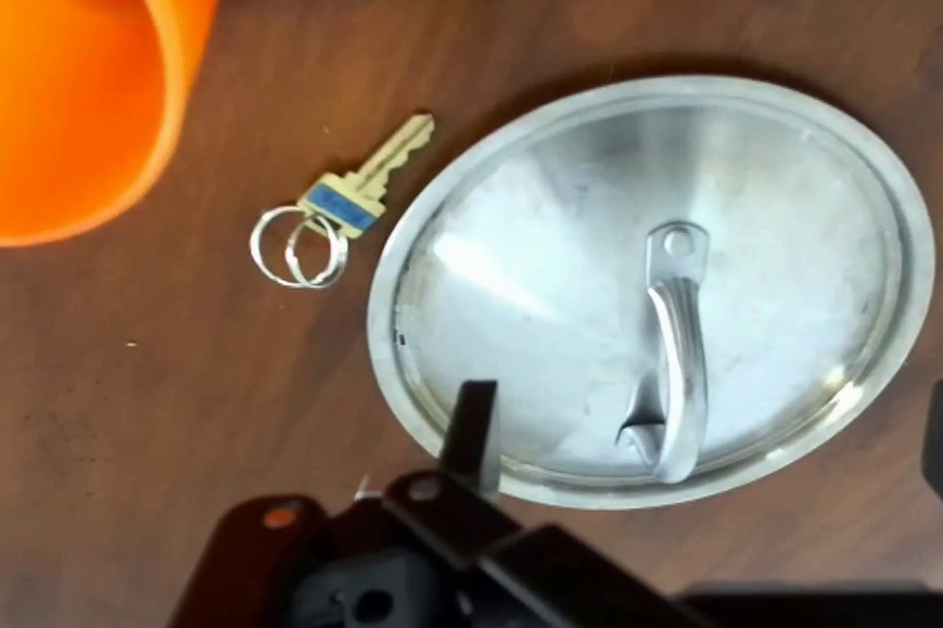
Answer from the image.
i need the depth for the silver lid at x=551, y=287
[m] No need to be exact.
About 0.26 m.
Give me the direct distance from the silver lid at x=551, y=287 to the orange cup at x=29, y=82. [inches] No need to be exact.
About 6 in.
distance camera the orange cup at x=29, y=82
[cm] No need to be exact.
About 16 cm.
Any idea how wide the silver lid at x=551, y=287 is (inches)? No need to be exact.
About 7 in.
